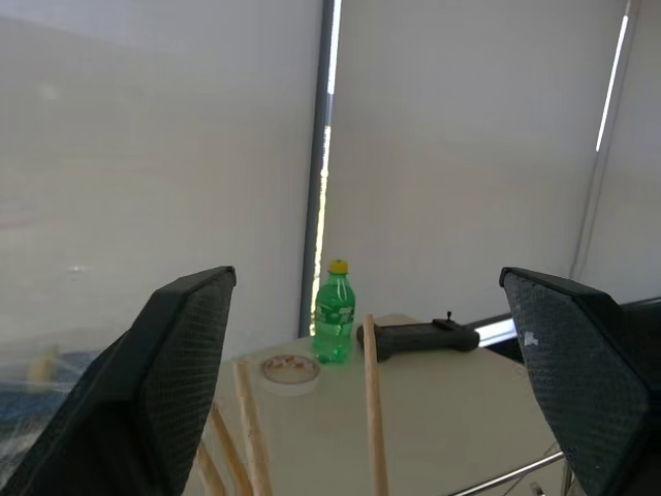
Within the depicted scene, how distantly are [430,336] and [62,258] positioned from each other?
0.623 metres

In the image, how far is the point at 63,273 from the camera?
0.644m

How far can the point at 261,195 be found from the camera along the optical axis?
33.58 inches

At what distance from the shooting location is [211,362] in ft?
0.283

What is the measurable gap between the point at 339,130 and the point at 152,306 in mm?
912

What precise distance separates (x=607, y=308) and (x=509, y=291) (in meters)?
0.031

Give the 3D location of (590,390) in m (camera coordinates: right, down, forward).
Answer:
(0.044, 0.024, 0.068)

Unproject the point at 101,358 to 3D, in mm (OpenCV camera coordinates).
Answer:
(-36, 17, 64)

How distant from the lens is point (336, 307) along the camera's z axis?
63.0cm

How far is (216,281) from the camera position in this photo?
9.2 centimetres

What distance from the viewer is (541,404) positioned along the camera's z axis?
85mm

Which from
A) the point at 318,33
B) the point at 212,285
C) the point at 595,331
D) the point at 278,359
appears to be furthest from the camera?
the point at 318,33

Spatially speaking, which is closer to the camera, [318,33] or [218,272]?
[218,272]

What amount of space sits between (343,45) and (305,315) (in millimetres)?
627

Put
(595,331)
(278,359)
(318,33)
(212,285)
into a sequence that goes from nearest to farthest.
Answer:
(595,331), (212,285), (278,359), (318,33)

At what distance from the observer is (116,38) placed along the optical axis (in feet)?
2.064

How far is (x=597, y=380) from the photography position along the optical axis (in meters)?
0.067

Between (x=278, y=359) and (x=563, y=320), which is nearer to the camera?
(x=563, y=320)

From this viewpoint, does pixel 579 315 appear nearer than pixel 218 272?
Yes

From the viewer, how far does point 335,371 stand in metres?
0.627

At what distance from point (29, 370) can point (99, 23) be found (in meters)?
0.519

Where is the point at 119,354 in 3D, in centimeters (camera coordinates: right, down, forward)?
(-3.3, 1.6, 6.2)
